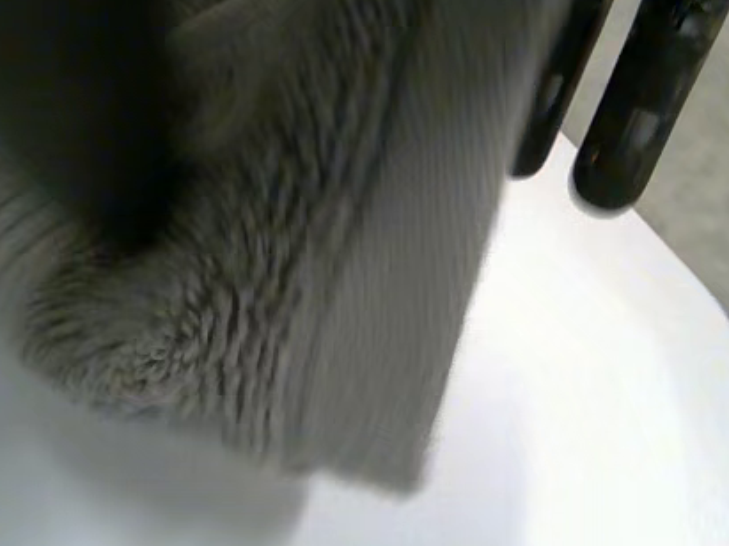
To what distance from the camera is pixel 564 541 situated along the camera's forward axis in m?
0.23

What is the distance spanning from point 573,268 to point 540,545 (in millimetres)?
185

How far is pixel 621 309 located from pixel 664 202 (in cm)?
19.9

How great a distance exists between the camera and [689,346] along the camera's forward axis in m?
0.44

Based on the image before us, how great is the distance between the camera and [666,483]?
305 mm

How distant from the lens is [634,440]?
305 millimetres

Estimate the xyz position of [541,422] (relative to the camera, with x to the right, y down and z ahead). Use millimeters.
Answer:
(65, 55, 260)

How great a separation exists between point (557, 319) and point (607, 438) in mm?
58

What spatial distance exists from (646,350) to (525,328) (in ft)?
0.40

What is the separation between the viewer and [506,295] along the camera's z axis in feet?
0.99

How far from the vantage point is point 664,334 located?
0.42 metres

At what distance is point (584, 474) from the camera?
26.1 centimetres

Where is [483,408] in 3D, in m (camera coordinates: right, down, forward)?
(0.040, 0.046, 0.240)

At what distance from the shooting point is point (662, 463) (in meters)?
0.31

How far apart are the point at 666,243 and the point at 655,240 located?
0.141 feet

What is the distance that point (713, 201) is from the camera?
1.747 feet

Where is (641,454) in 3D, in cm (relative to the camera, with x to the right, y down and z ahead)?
(11.9, 7.8, 30.3)
